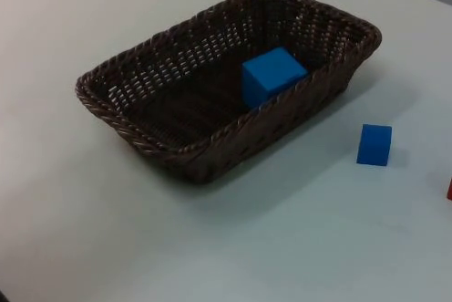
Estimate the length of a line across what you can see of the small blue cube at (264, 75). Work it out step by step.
Actual size ≈ 6.4 cm
Edge pixels: (241, 90), (295, 58)
Size in the image = √((295 − 241)² + (90 − 58)²) = 63 px
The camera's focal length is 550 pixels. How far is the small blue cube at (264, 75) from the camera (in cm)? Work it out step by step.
Depth = focal length × actual size ÷ size in the image = 550 × 6.4 ÷ 63 = 55.9 cm
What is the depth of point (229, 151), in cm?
52.2
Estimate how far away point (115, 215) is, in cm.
53.4
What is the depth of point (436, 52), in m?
0.683
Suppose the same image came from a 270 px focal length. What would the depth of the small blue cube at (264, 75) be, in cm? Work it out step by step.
Depth = focal length × actual size ÷ size in the image = 270 × 6.4 ÷ 63 = 27.4 cm
